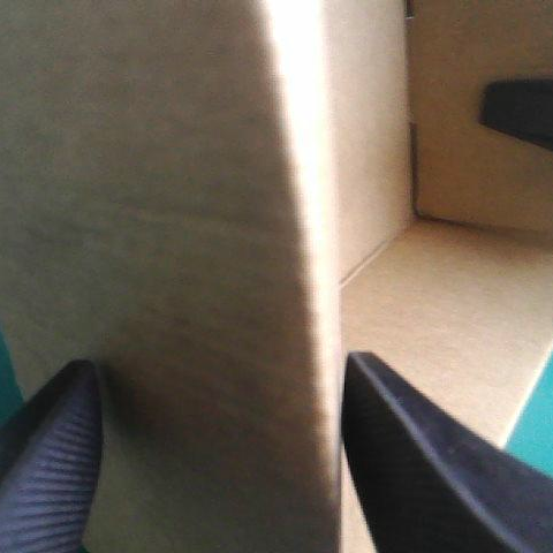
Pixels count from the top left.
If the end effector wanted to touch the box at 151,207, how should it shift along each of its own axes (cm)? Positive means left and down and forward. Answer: +1.2, -4.6, -1.4
